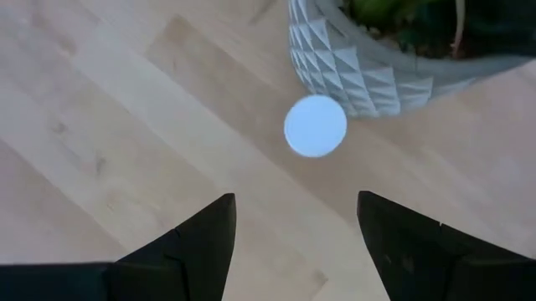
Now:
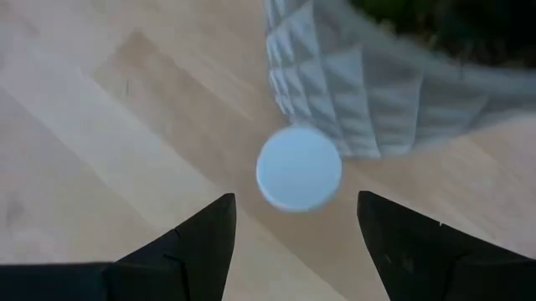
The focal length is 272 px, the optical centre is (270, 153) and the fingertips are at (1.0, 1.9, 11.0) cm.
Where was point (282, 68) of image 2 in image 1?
[302, 51]
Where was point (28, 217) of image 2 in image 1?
[111, 168]
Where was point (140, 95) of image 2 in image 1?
[185, 70]
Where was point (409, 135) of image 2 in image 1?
[395, 100]
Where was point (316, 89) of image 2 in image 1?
[329, 69]
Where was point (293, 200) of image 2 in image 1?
[311, 151]
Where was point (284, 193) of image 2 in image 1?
[305, 146]
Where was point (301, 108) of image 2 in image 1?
[317, 80]
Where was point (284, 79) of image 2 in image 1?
[303, 58]
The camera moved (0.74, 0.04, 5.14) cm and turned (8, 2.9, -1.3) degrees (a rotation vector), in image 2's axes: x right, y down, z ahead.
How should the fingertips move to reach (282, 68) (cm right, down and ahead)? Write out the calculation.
In image 1: (302, 51)
Lens distortion: small
Corrected for the turn = (302, 51) rotated by (-8, -2.9, 1.3) degrees = (289, 93)
Shift in y = 93 - 68 = 25 px
Pixels from centre = 93 - 153 = -60 px
Depth = (focal length * move down - pixels from centre * move ahead) / shift = (272 * 0.04 - (-60) * 5.14) / 25 = (10.88 - (-308.4)) / 25 = 319.28 / 25 = 12.8 cm
Right of the camera = (x - centre x) * depth / focal length = (282 - 270) * 12.8 / 272 = 0.6 cm
Down from the camera = (y - centre y) * depth / focal length = (68 - 153) * 12.8 / 272 = -4.0 cm
From the fingertips = (right, down, depth) - fingertips = (0.6, -4.0, 12.8) - (1.0, 1.9, 11.0) = (-0.4, -5.9, 1.8) cm
Would closing now pinch that exact spot? no
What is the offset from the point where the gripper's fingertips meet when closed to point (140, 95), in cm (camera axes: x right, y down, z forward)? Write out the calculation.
In image 1: (185, 70)
Lens distortion: small
Corrected for the turn = (185, 70) rotated by (-8, -2.9, 1.3) degrees = (174, 107)
Shift in x = 174 - 140 = 34 px
Pixels from centre = 174 - 270 = -96 px
Depth = (focal length * move right - pixels from centre * move ahead) / shift = (272 * 0.74 - (-96) * 5.14) / 34 = (201.28 - (-493.44)) / 34 = 694.72 / 34 = 20.4 cm
Right of the camera = (x - centre x) * depth / focal length = (140 - 270) * 20.4 / 272 = -9.8 cm
Down from the camera = (y - centre y) * depth / focal length = (95 - 153) * 20.4 / 272 = -4.3 cm
From the fingertips = (right, down, depth) - fingertips = (-9.8, -4.3, 20.4) - (1.0, 1.9, 11.0) = (-10.8, -6.2, 9.4) cm
Would closing now pinch that exact spot? no
